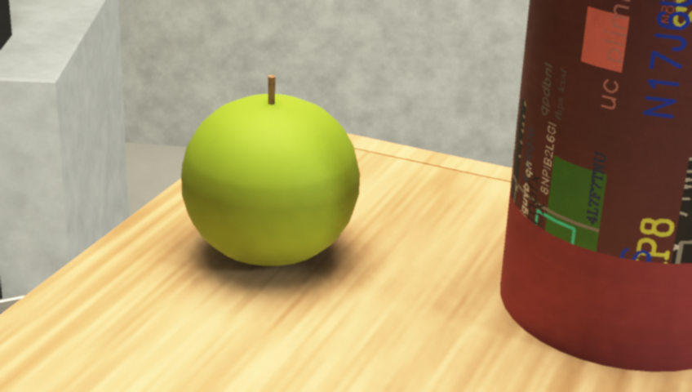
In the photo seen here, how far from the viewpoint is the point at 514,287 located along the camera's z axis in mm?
423

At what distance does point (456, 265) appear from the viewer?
1.505 ft

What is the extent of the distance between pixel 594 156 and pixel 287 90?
3033mm

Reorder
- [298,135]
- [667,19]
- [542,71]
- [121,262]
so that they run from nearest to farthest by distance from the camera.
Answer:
[667,19] → [542,71] → [298,135] → [121,262]

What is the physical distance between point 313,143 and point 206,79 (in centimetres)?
301.1

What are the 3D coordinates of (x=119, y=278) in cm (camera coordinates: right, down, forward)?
(-8.0, 2.9, 44.2)

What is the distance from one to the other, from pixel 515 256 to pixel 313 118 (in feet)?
0.28

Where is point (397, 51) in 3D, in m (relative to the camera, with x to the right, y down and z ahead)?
(0.135, -0.382, 3.307)

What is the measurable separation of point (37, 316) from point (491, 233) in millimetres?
173

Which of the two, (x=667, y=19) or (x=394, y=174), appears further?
(x=394, y=174)

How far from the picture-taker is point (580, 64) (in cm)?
37.0

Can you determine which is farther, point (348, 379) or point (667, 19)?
point (348, 379)

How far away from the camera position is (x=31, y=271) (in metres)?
2.08

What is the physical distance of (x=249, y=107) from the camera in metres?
0.43

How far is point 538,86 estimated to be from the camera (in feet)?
1.27

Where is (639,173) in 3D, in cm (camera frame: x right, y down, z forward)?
(8.7, -0.7, 37.2)

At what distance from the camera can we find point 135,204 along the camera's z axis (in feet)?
10.41

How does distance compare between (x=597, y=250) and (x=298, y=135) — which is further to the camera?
(x=298, y=135)

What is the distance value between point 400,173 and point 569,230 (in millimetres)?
144

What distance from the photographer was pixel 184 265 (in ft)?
1.48

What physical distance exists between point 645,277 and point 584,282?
19mm

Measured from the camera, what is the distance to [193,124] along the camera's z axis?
346.3 centimetres

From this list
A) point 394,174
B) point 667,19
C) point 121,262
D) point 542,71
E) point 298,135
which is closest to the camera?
point 667,19
